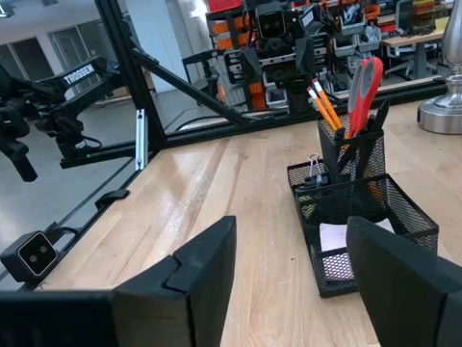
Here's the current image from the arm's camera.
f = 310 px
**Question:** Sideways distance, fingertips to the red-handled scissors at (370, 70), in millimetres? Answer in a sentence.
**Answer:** To line the gripper up with the red-handled scissors at (370, 70), it needs to move 112 millimetres right.

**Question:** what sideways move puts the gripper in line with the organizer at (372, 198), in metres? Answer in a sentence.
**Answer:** The side offset from the fingertips to the organizer at (372, 198) works out to 0.113 metres right.

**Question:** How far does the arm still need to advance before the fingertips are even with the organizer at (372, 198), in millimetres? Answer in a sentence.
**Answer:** Along where the gripper points, the separation between its tips and the organizer at (372, 198) is 221 millimetres.

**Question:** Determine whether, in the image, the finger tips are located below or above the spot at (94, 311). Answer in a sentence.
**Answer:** In the image, the finger tips are above the spot at (94, 311).

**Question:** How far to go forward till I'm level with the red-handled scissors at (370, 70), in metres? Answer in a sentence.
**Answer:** Moving straight along its axis, the tool tip reaches the level of the red-handled scissors at (370, 70) after 0.274 metres.

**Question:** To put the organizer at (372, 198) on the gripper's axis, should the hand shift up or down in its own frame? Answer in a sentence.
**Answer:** In the gripper's frame, pointing straight at the organizer at (372, 198) requires the gripper to move down.

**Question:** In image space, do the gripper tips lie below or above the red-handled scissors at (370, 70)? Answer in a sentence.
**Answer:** In the picture, the gripper tips are below the red-handled scissors at (370, 70).

